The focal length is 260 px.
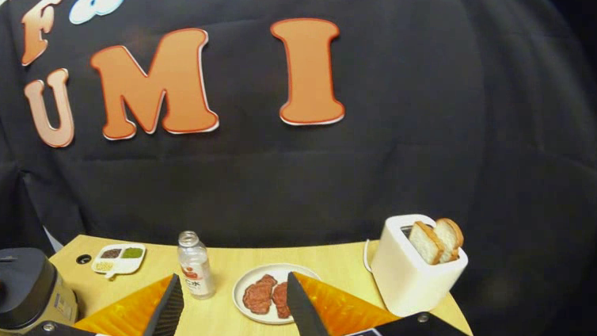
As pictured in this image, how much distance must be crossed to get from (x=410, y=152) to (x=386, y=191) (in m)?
0.14

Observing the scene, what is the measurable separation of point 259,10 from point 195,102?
0.33 metres

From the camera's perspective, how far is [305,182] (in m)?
0.69

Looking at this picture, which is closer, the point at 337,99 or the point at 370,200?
the point at 337,99

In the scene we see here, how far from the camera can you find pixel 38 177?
2.087 ft

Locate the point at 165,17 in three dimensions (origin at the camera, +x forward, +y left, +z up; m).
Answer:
(0.498, 0.322, 0.465)

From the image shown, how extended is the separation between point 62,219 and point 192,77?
0.93m

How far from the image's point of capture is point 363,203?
729 millimetres

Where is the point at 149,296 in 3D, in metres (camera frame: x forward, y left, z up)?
(0.101, 0.073, -0.080)

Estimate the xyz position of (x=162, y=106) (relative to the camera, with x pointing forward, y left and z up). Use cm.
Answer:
(58.3, 35.1, 18.8)

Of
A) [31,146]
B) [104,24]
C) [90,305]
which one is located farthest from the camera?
[31,146]

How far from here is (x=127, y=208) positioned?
687mm

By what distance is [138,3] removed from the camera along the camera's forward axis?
467 millimetres

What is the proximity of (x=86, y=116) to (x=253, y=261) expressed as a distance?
28.09 inches

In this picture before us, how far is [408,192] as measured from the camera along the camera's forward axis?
0.73m

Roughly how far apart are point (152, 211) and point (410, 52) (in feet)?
3.10

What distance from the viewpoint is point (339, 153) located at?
26.46 inches

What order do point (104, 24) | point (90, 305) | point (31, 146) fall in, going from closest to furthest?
point (90, 305) → point (104, 24) → point (31, 146)

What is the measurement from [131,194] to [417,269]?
79.8cm

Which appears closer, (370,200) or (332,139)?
(332,139)

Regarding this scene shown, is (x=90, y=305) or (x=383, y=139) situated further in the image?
(x=383, y=139)

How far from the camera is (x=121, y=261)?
21.75 inches

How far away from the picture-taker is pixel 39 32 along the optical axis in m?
0.42
